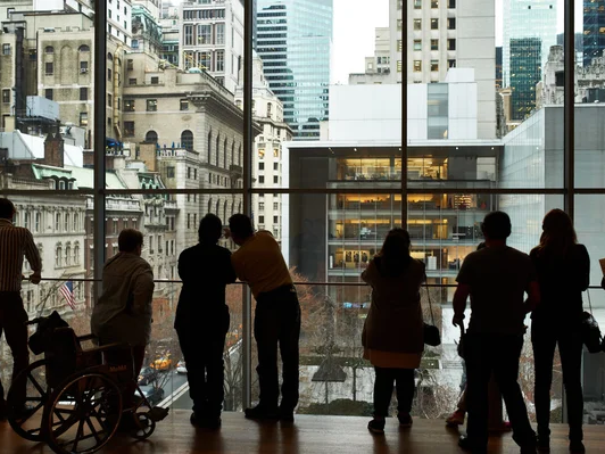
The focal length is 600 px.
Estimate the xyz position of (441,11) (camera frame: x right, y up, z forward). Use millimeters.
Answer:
(1087, 1677, 4634)

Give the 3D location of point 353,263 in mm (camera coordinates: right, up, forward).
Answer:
(402, -289, 4728)

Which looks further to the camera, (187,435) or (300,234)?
(300,234)

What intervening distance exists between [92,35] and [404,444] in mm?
4002

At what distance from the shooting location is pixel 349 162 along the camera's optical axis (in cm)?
474

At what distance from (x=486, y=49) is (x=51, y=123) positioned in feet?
12.1

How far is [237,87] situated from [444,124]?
168 cm

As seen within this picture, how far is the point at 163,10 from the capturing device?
16.8 ft

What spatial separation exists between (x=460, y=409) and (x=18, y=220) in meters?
4.08

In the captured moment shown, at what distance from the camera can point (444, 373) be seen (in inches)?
190

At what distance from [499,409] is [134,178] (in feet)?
10.8

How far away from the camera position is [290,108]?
4.86m

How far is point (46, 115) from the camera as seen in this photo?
17.3ft

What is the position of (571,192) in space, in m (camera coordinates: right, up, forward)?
(1.98, 0.25, 4.35)

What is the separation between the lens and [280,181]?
4758 mm

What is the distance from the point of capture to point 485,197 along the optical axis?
4539 mm

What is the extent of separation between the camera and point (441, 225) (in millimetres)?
4510

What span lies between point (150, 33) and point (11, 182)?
1786 millimetres

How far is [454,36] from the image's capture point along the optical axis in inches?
181

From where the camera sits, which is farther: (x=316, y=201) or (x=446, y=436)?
(x=316, y=201)

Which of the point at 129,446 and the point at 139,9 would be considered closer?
the point at 129,446
